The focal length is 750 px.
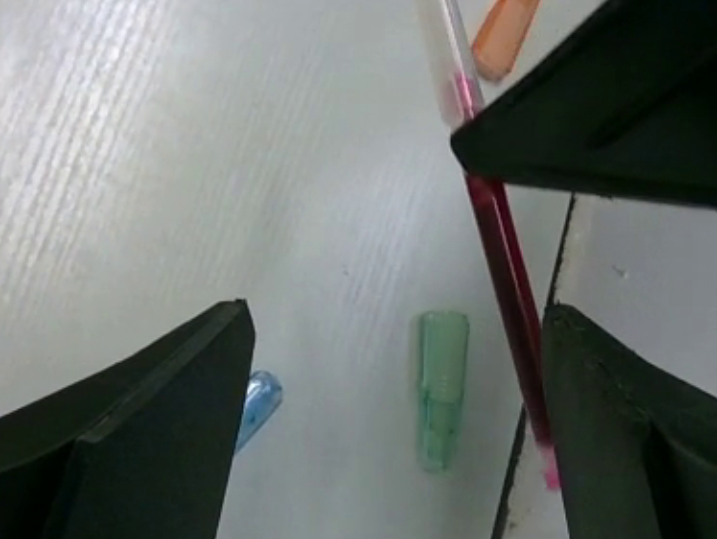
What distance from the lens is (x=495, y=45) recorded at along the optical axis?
0.432 m

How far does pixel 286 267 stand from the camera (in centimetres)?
38.4

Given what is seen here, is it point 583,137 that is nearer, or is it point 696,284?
point 583,137

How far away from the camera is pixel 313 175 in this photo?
39.3 centimetres

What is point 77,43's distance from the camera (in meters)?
0.354

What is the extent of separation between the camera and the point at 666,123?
159 millimetres

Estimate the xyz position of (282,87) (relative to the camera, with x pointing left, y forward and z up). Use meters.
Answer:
(0.039, 0.391, 0.095)

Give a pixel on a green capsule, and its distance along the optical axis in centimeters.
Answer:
(439, 388), 40.7 centimeters

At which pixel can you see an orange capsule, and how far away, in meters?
(510, 18), 0.438 meters

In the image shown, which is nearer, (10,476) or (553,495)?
(10,476)

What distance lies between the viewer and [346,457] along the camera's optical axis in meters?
0.388

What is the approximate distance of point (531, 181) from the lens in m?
0.180

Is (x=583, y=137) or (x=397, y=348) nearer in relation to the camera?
(x=583, y=137)

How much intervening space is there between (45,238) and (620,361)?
29.6 centimetres

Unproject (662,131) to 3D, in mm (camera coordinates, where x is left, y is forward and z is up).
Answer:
(-67, 160, 31)

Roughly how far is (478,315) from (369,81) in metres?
0.144

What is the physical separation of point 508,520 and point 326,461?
0.113m

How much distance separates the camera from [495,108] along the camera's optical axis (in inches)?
7.11

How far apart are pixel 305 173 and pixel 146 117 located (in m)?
0.082
